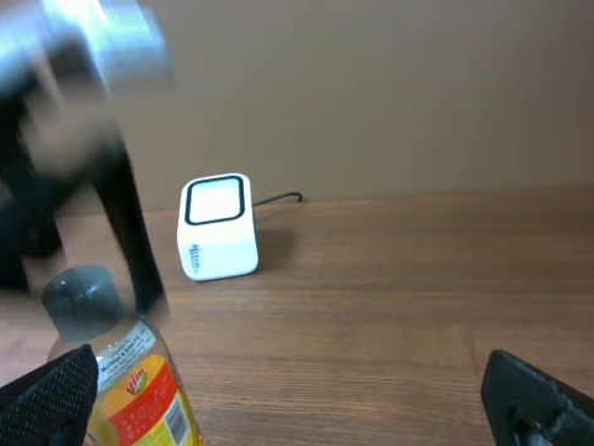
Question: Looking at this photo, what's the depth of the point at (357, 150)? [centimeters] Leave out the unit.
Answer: 58.6

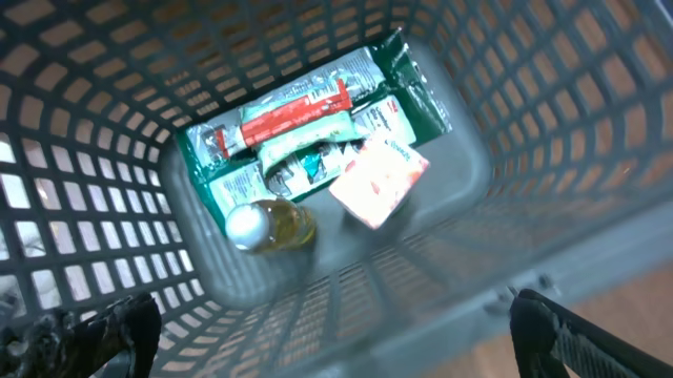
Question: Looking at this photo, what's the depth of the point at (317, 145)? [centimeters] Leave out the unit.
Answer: 38.8

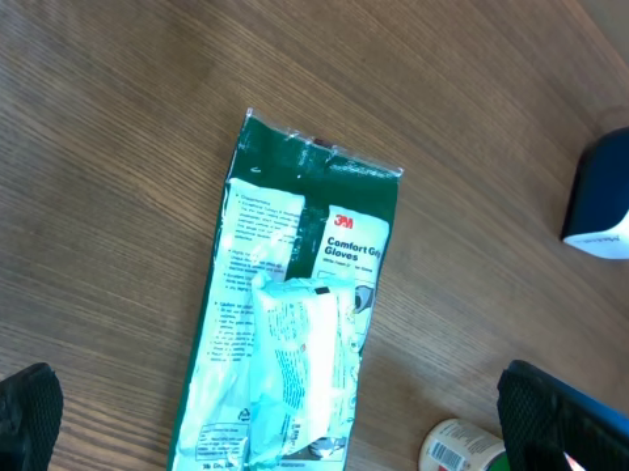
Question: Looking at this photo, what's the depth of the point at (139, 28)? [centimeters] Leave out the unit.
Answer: 24.8

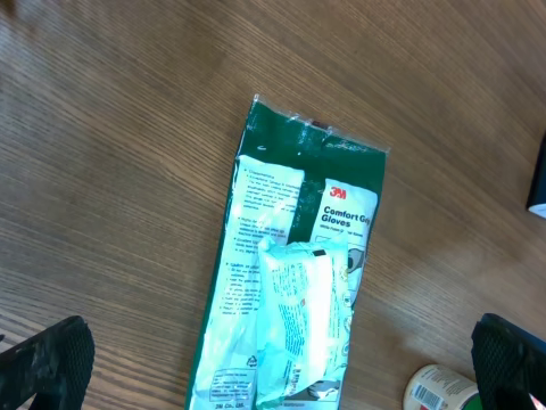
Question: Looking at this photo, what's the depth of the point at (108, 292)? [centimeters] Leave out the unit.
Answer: 25.2

